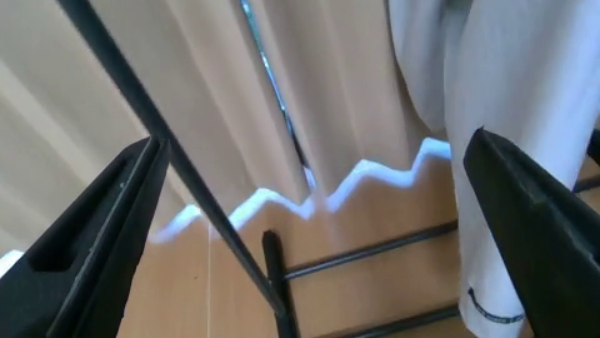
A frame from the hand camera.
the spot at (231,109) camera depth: 0.755 meters
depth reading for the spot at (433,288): 0.768 meters
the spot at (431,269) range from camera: 0.788 meters
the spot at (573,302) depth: 0.108 meters
